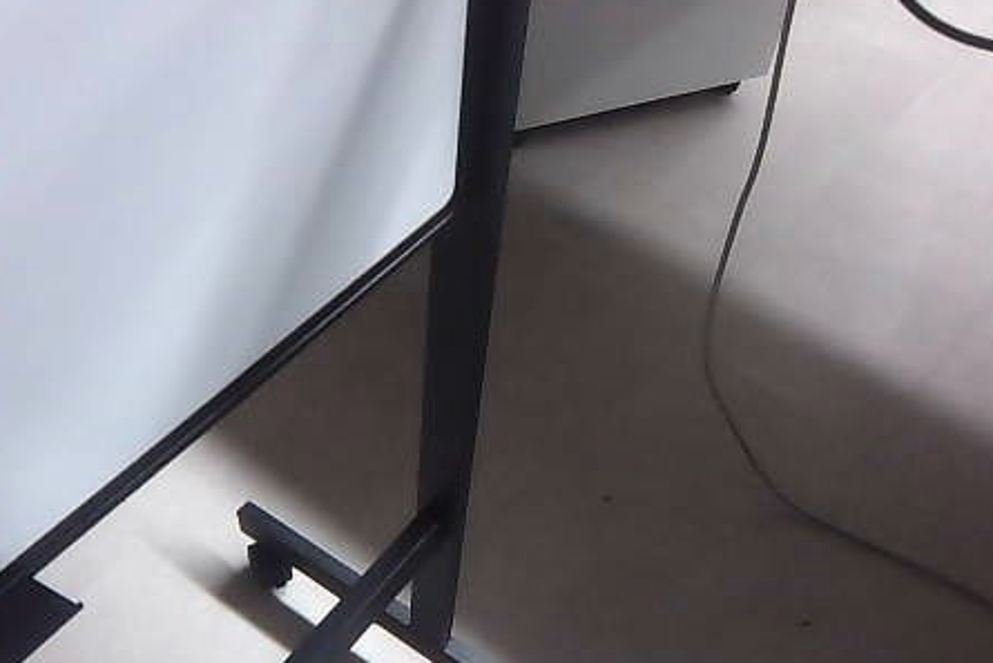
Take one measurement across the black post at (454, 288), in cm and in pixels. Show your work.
Real span: about 4.3 cm
Opposite edges: (428, 285), (492, 293)
Apparent span = sqrt((492 - 428)^2 + (293 - 285)^2) = 64 px
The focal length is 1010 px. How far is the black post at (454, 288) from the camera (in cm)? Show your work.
Depth = focal length * real span / apparent span = 1010 * 4.3 / 64 = 67.9 cm
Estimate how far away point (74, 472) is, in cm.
42.1
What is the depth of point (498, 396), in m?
1.41
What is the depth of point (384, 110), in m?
0.48
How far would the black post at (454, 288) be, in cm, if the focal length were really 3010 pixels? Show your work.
Depth = focal length * real span / apparent span = 3010 * 4.3 / 64 = 202.2 cm
